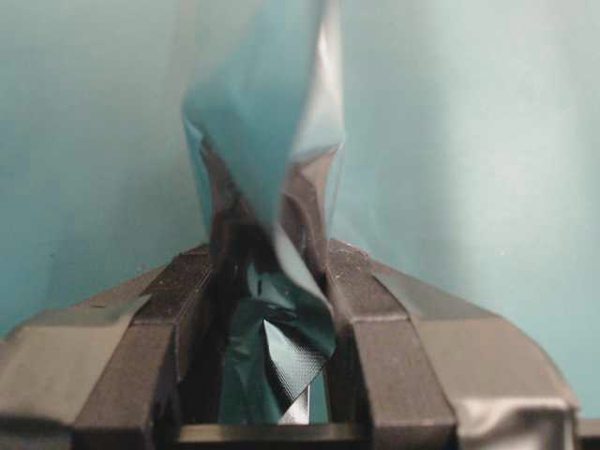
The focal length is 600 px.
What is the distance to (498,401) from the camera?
0.217ft

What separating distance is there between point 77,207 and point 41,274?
0.79 inches

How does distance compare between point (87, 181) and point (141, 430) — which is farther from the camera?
point (87, 181)

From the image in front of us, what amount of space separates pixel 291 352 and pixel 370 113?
0.259ft

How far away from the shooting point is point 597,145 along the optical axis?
167mm

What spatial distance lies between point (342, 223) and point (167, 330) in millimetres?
82

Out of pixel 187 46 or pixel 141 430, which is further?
pixel 187 46

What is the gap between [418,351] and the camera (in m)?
0.076

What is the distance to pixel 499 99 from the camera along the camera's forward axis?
17.4 cm

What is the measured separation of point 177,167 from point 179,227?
0.061 feet

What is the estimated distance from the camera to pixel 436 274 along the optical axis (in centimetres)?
15.0

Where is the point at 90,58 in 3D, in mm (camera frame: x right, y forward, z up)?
(-61, 182, 50)

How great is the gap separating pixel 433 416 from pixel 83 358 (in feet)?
0.142

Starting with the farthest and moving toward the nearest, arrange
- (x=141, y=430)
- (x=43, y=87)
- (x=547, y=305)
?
1. (x=43, y=87)
2. (x=547, y=305)
3. (x=141, y=430)

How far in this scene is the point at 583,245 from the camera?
154 mm

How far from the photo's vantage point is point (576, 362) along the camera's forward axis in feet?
0.459

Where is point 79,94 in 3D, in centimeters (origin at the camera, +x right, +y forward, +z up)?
(-6.2, 17.6, 3.8)

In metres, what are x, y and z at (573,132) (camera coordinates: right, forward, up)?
(0.081, 0.169, 0.025)

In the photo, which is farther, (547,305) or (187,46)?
(187,46)

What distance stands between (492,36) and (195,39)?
0.302 feet

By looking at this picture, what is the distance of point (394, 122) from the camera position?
17.0 centimetres

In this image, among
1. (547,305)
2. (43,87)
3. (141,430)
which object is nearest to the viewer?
(141,430)

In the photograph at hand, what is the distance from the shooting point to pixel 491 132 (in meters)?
0.169
